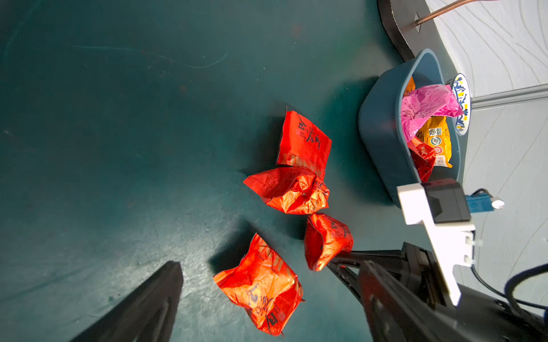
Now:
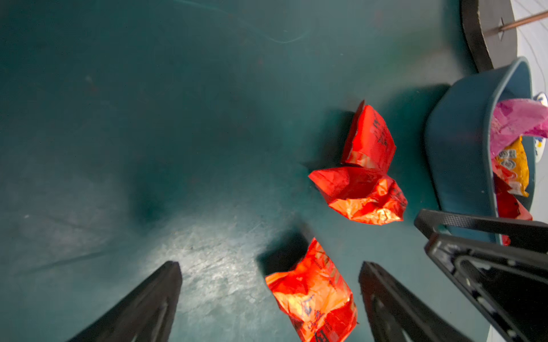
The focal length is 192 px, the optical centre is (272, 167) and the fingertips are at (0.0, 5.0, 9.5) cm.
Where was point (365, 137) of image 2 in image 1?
[293, 139]
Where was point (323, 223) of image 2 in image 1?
[267, 220]
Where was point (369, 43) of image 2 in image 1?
[292, 53]
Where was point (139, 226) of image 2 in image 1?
[81, 252]
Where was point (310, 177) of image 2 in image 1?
[245, 182]
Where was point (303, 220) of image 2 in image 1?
[248, 220]
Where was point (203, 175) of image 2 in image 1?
[139, 198]
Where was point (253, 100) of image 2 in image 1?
[180, 123]
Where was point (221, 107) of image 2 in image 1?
[148, 135]
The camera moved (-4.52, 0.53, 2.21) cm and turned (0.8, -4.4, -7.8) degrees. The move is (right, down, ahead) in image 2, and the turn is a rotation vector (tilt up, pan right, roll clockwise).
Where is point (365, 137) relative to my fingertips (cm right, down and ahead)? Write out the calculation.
Same point in image 1: (293, 139)
Lens distortion: small
Without the rotation = (293, 139) rotated by (-0.8, 4.4, 7.8) degrees = (311, 146)
Parallax in x = 311 - 365 = -54 px
Pixels from centre = 311 - 272 = 39 px
Depth = (focal length * move right - pixels from centre * move ahead) / parallax = (192 * (-4.52) - 39 * 2.21) / (-54) = (-867.84 - 86.19) / (-54) = -954.03 / (-54) = 17.7 cm
Right of the camera ≈ 8.7 cm
Down from the camera ≈ -2.6 cm
From the fingertips = (right, down, depth) - fingertips = (8.7, -2.6, 17.7) - (0.0, 5.0, 9.5) = (8.7, -7.6, 8.2) cm
Would closing now pinch that exact spot? no
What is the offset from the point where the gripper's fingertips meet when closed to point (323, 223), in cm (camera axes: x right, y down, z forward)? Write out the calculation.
Same point in image 1: (267, 220)
Lens distortion: small
Without the rotation = (267, 220) rotated by (-0.8, 4.4, 7.8) degrees = (274, 223)
Parallax in x = 274 - 323 = -49 px
Pixels from centre = 274 - 272 = 2 px
Depth = (focal length * move right - pixels from centre * move ahead) / parallax = (192 * (-4.52) - 2 * 2.21) / (-49) = (-867.84 - 4.42) / (-49) = -872.26 / (-49) = 17.8 cm
Right of the camera ≈ 4.7 cm
Down from the camera ≈ 4.9 cm
From the fingertips = (right, down, depth) - fingertips = (4.7, 4.9, 17.8) - (0.0, 5.0, 9.5) = (4.7, -0.1, 8.3) cm
Would closing now pinch that exact spot? no
